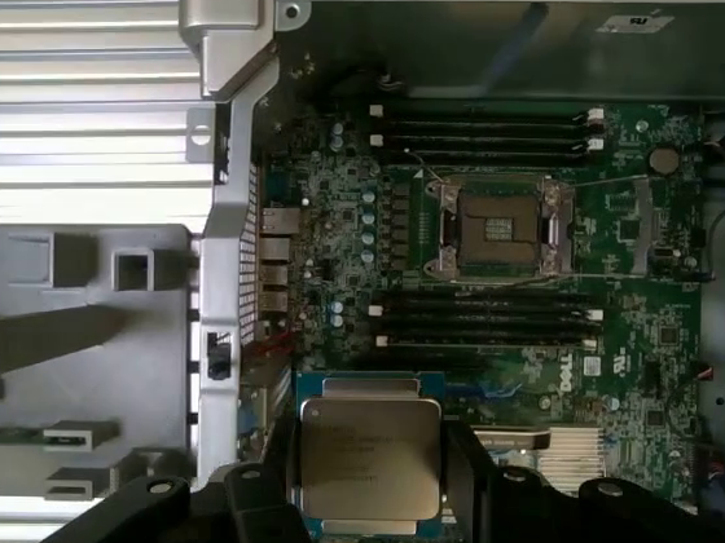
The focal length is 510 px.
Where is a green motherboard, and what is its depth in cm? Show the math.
Location: (596, 351)
Opposite edges: (283, 283), (699, 304)
Apparent size = sqrt((699 - 283)^2 + (304 - 283)^2) = 417 px
Actual size ≈ 29.6 cm
Distance from the camera = focal length * actual size / apparent size = 510 * 29.6 / 417 = 36.2 cm
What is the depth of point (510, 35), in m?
0.259
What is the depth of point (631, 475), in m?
0.360
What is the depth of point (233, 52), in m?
0.216
